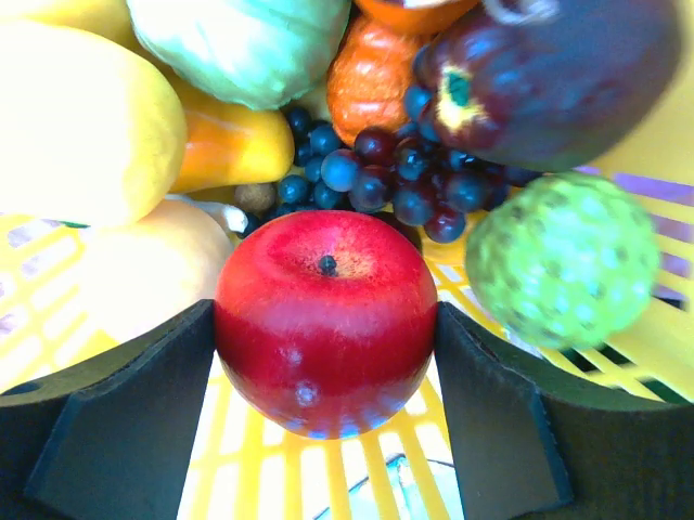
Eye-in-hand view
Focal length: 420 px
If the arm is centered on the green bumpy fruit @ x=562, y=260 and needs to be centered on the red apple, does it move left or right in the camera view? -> left
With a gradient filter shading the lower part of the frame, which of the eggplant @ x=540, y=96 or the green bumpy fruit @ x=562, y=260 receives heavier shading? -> the green bumpy fruit
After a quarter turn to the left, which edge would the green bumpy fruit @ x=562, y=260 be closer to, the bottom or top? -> top
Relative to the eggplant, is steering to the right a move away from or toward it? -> toward
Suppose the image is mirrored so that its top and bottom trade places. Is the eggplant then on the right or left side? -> right
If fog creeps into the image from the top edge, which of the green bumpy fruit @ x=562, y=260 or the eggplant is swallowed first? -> the eggplant
